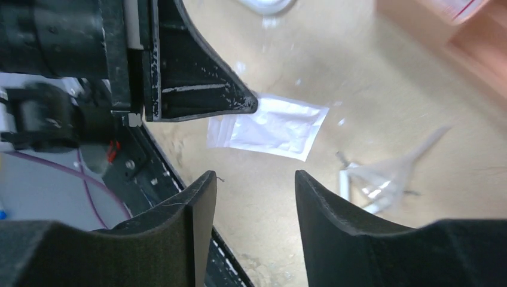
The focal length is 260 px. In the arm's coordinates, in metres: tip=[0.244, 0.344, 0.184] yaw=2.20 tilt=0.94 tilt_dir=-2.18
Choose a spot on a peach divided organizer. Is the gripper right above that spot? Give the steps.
Peach divided organizer: at (458, 26)
Spot straight below the gripper: (316, 157)
Offset right in the image ≈ 0.117 m
Offset up in the image ≈ 0.100 m
Image right, in the arm's axes = (cos(yaw), sin(yaw)) = (cos(2.20), sin(2.20)) = (-0.589, 0.808)
Image up, in the arm's axes = (-sin(yaw), cos(yaw)) = (-0.808, -0.589)
Move = offset right × image right + offset up × image up = 0.117 × (-0.589, 0.808) + 0.100 × (-0.808, -0.589) = (-0.150, 0.036) m
Target = tip + move = (0.244, 0.344) + (-0.150, 0.036) = (0.094, 0.380) m
Length of the move = √((-0.150)² + 0.036²) = 0.154 m
Lined up (within 0.02 m)? 0.154 ≥ 0.02, so no
